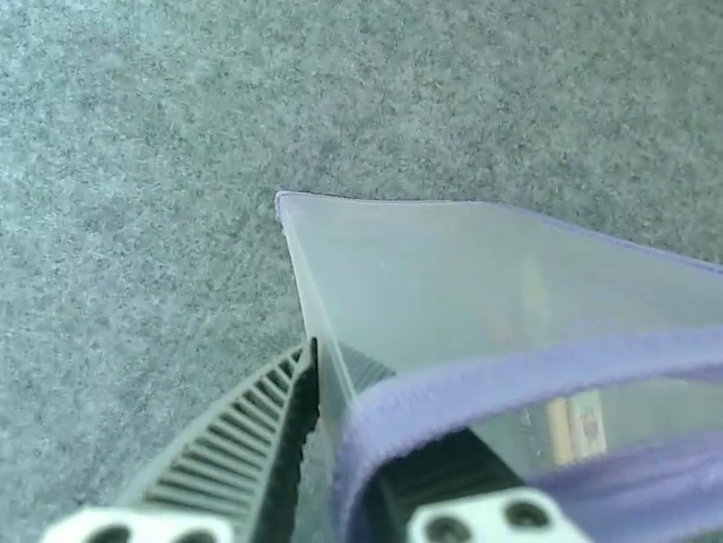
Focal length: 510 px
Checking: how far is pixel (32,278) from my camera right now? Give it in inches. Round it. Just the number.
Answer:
10
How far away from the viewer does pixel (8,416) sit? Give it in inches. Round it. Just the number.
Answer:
10
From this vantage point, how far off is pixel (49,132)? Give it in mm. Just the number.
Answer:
260
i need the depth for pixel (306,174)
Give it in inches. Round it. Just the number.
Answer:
11
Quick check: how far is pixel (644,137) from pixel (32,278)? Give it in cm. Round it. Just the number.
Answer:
37
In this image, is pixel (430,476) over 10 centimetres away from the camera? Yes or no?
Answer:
No.
